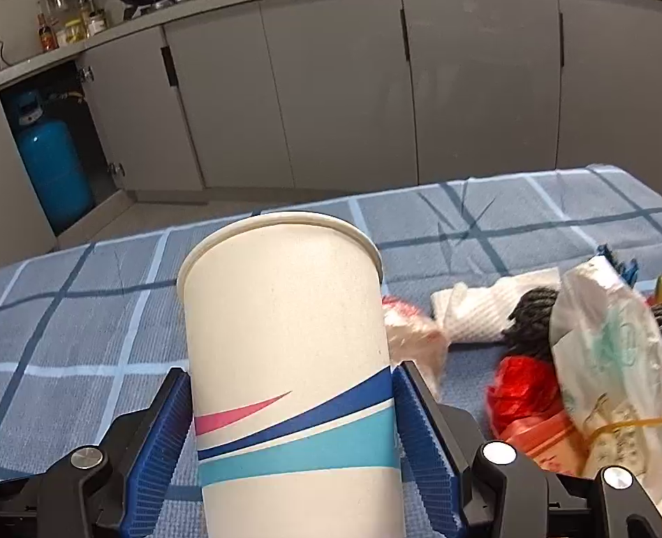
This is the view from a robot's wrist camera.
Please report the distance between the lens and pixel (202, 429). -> ~10.0 cm
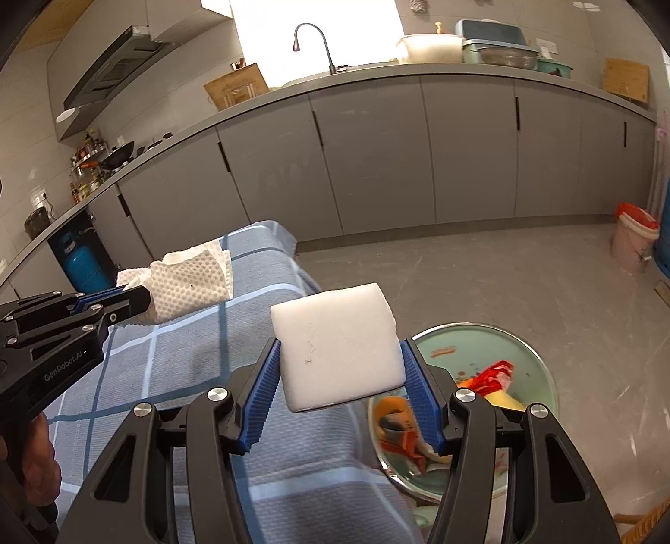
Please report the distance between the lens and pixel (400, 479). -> ~18.7 cm
